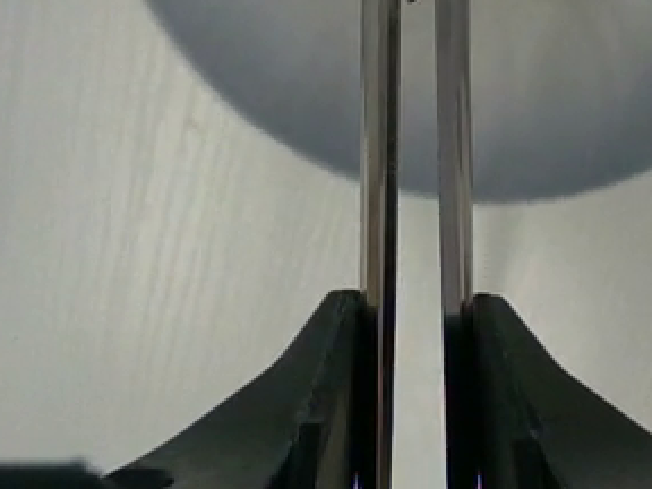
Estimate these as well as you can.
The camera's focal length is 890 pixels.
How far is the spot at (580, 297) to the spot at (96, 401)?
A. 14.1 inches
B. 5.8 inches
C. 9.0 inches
B.
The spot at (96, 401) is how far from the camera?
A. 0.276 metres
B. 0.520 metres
A.
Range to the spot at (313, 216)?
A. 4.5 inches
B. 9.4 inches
B.
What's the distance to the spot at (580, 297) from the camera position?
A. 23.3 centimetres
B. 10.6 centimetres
A.
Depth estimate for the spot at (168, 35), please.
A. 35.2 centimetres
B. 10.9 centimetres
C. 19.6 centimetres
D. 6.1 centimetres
C.
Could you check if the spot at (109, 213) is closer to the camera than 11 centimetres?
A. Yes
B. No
B.
